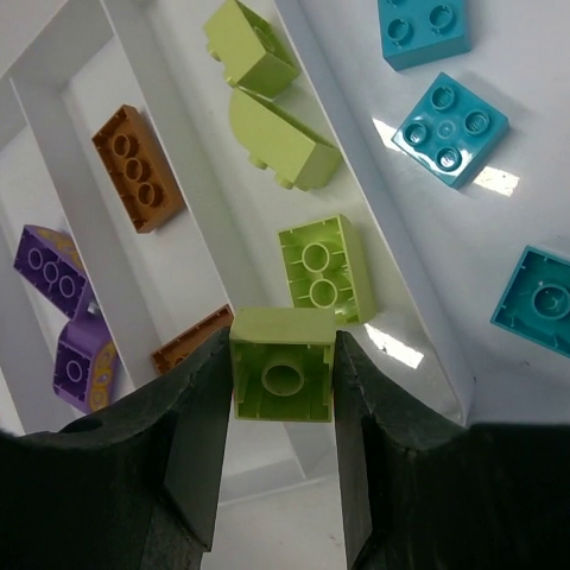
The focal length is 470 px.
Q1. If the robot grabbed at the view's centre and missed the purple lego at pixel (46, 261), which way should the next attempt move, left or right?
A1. Left

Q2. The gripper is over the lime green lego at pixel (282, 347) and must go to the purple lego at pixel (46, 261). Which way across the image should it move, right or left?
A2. Left

